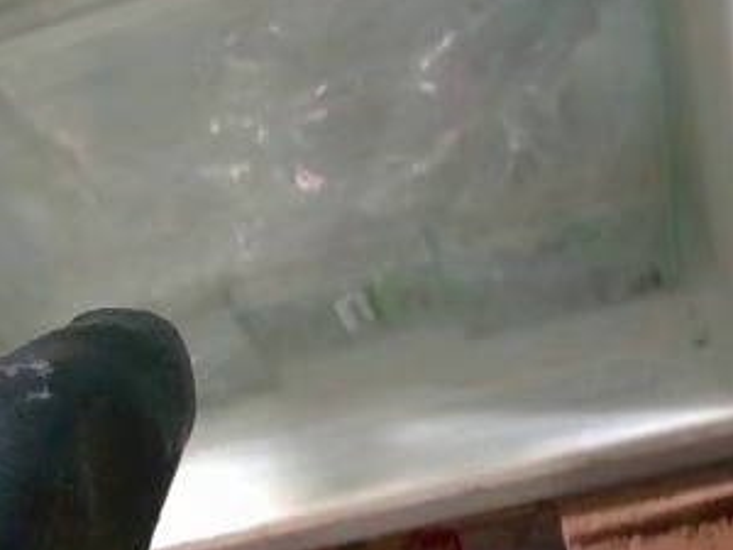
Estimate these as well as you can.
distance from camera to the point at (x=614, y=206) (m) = 0.477
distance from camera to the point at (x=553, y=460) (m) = 0.457
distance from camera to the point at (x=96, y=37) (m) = 0.424
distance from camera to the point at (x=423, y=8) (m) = 0.409
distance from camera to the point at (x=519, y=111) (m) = 0.441
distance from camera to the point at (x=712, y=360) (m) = 0.462
